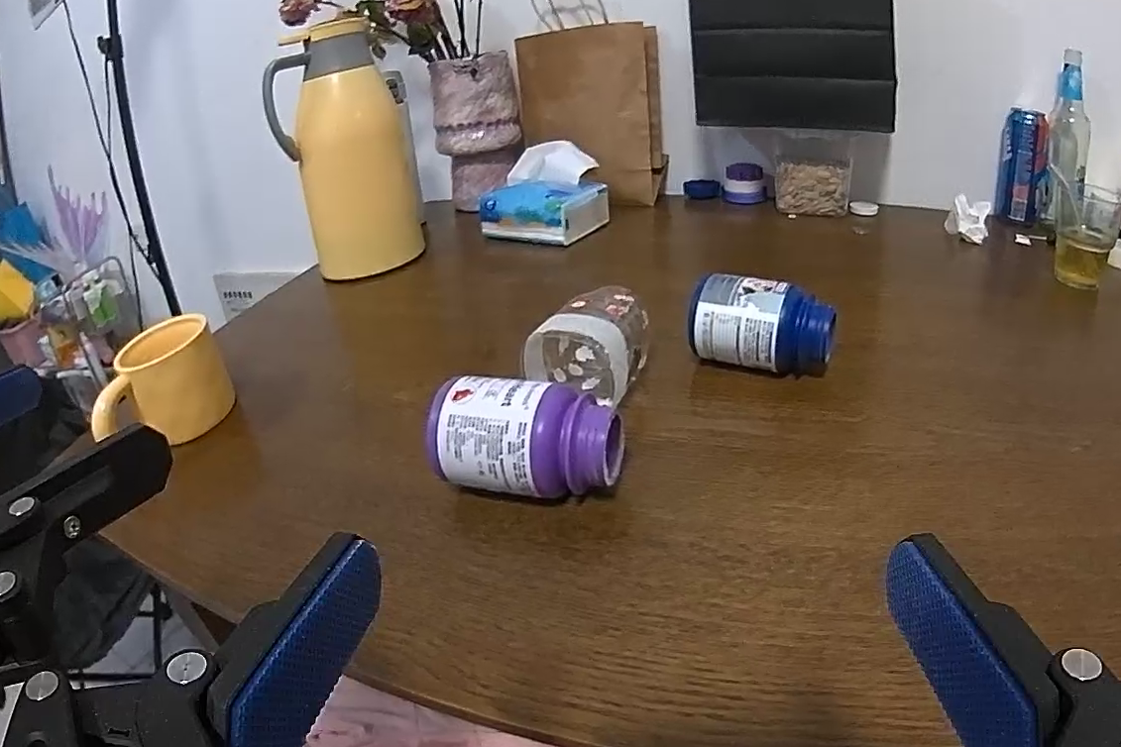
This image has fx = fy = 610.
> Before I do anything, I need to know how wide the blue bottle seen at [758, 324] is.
65 mm
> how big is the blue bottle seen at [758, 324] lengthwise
102 mm
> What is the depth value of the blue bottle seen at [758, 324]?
403 mm
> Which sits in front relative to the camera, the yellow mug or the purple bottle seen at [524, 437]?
the purple bottle
